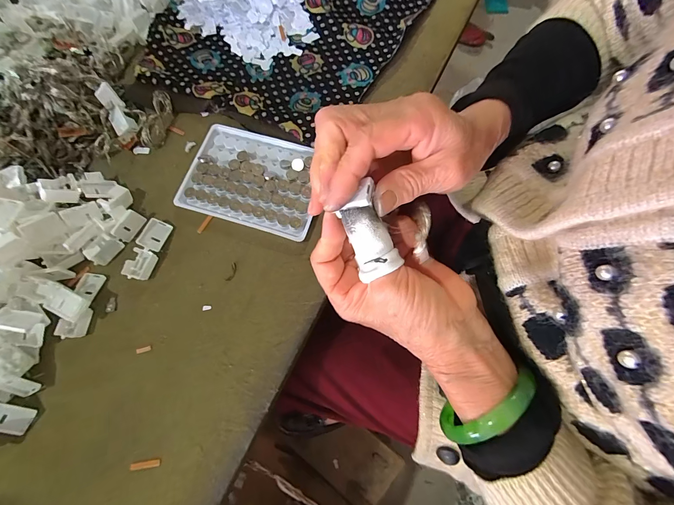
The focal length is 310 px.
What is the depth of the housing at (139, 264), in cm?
27.4
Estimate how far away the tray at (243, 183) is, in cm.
29.2
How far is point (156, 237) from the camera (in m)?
0.273
